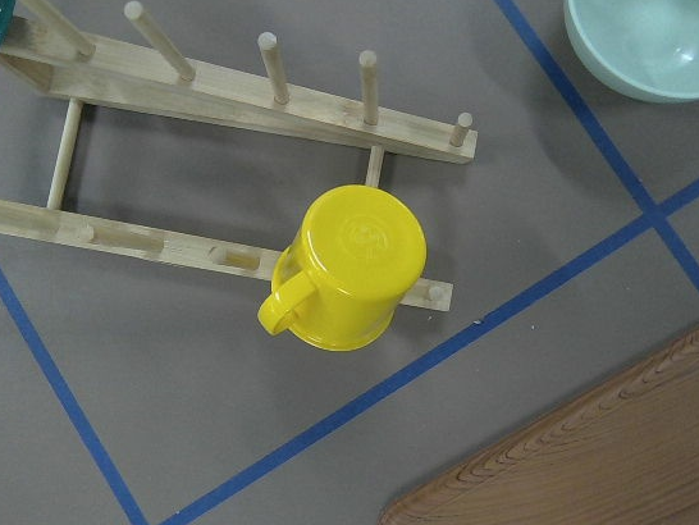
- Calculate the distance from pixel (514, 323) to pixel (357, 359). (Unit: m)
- Looks like 0.106 meters.
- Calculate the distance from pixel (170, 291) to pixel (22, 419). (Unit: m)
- Looks like 0.136 meters.
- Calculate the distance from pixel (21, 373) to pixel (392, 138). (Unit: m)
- Looks like 0.301 meters.
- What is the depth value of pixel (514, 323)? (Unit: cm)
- It's about 39.7 centimeters away.
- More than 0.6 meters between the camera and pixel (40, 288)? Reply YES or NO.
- NO
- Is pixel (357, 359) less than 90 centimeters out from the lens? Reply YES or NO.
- YES
